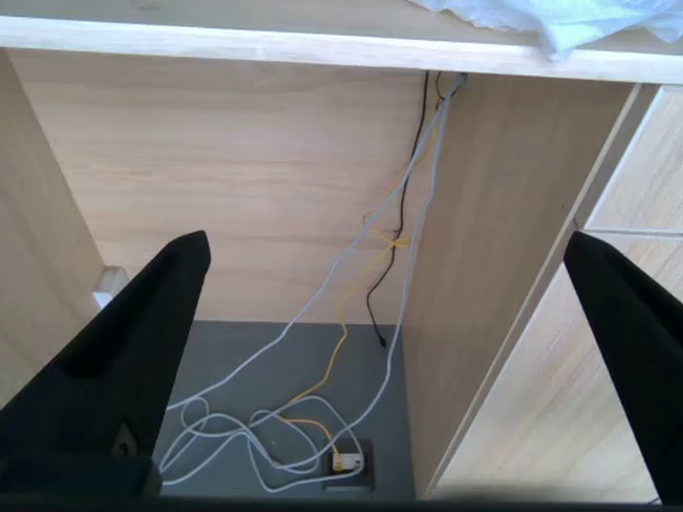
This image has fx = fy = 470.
1. What depth would a depth sensor at the camera report for the point at x=366, y=272? (in millimetres) Number only.
1156
2. Is the camera more than 2000 mm away from the point at x=231, y=462? Write 1 for yes and 0 for no.
0
3. Identify whichever of the point at x=212, y=231 and the point at x=282, y=74 lies farther from the camera.
point at x=212, y=231
4. Camera-to-point at x=201, y=421 range? (in millimetres) Number only.
1130
